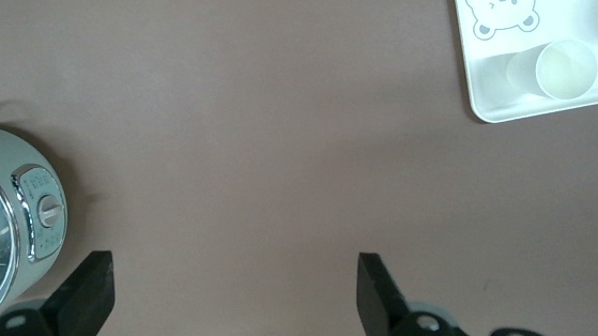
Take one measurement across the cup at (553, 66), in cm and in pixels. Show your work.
Physical size ≈ 7.1 cm
Opposite edges: (553, 42), (553, 97)
Apparent size = 97 − 42 = 55 px
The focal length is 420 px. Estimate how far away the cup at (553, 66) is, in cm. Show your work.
Depth = focal length × physical size / apparent size = 420 × 7.1 / 55 = 54.2 cm
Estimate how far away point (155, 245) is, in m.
0.61
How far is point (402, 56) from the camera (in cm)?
58.4
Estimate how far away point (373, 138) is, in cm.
59.3
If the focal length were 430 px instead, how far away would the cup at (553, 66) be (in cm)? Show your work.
Depth = focal length × physical size / apparent size = 430 × 7.1 / 55 = 55.5 cm
